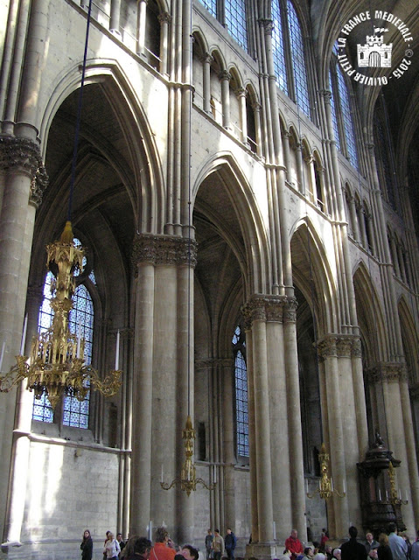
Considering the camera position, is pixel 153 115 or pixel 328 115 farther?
pixel 328 115

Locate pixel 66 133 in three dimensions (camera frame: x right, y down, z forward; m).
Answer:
(-4.03, -4.14, 17.81)

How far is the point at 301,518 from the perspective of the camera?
1653cm

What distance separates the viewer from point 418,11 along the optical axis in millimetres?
29797

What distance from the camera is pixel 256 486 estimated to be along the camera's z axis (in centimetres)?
1636

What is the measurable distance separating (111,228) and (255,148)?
6.00 metres

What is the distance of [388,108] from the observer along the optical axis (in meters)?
35.1

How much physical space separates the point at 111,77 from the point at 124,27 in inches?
74.2

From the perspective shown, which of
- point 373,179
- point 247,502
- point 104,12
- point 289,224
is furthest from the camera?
point 373,179

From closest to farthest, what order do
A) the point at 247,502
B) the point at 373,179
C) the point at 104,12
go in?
1. the point at 104,12
2. the point at 247,502
3. the point at 373,179

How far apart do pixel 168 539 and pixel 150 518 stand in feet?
19.0

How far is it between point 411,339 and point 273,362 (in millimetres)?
15900

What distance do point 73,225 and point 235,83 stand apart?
6982mm

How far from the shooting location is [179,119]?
15656 millimetres

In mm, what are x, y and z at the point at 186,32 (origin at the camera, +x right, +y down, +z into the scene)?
(-601, -6533, 16672)

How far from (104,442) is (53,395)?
1263 cm

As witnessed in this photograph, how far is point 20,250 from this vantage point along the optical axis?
10.3 m

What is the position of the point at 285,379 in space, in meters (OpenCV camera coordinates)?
(2.15, 2.81, 17.83)

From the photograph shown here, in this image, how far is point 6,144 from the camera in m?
10.7

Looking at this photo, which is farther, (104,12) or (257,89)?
(257,89)

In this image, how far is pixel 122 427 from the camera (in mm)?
20297

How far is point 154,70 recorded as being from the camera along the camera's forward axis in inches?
611
